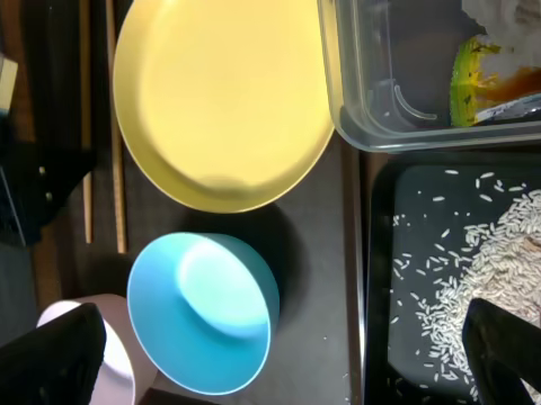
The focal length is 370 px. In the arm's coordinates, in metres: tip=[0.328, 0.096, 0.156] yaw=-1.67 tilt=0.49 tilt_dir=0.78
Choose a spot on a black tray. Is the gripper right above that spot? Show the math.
Black tray: pixel (396, 370)
Going straight down, the gripper lands at: (369, 226)
Offset right in the image ~ 0.021 m
Offset up in the image ~ -0.103 m
Image right, in the arm's axes = (cos(yaw), sin(yaw)) = (cos(-1.67), sin(-1.67)) = (-0.099, -0.995)
Image up, in the arm's axes = (-sin(yaw), cos(yaw)) = (0.995, -0.099)
Move = offset right * image right + offset up * image up = 0.021 * (-0.099, -0.995) + (-0.103) * (0.995, -0.099) = (-0.105, -0.011) m
Target = tip + move = (0.328, 0.096) + (-0.105, -0.011) = (0.223, 0.085) m
Distance to move = sqrt((-0.105)**2 + (-0.011)**2) = 0.106 m
Lined up (within 0.02 m)? 0.106 >= 0.02, so no
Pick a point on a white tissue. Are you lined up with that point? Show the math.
White tissue: pixel (533, 27)
Going straight down, the gripper lands at: (369, 226)
Offset right in the image ~ 0.075 m
Offset up in the image ~ 0.104 m
Image right, in the arm's axes = (cos(yaw), sin(yaw)) = (cos(-1.67), sin(-1.67)) = (-0.099, -0.995)
Image up, in the arm's axes = (-sin(yaw), cos(yaw)) = (0.995, -0.099)
Move = offset right * image right + offset up * image up = 0.075 * (-0.099, -0.995) + 0.104 * (0.995, -0.099) = (0.096, -0.085) m
Target = tip + move = (0.328, 0.096) + (0.096, -0.085) = (0.424, 0.011) m
Distance to move = sqrt(0.096**2 + (-0.085)**2) = 0.128 m
Lined up (within 0.02 m)? 0.128 >= 0.02, so no
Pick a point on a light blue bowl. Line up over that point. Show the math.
Light blue bowl: pixel (203, 296)
Going straight down, the gripper lands at: (369, 226)
Offset right in the image ~ -0.136 m
Offset up in the image ~ -0.072 m
Image right, in the arm's axes = (cos(yaw), sin(yaw)) = (cos(-1.67), sin(-1.67)) = (-0.099, -0.995)
Image up, in the arm's axes = (-sin(yaw), cos(yaw)) = (0.995, -0.099)
Move = offset right * image right + offset up * image up = -0.136 * (-0.099, -0.995) + (-0.072) * (0.995, -0.099) = (-0.058, 0.142) m
Target = tip + move = (0.328, 0.096) + (-0.058, 0.142) = (0.270, 0.238) m
Distance to move = sqrt((-0.058)**2 + 0.142**2) = 0.153 m
Lined up already (within 0.02 m)? 0.153 >= 0.02, so no
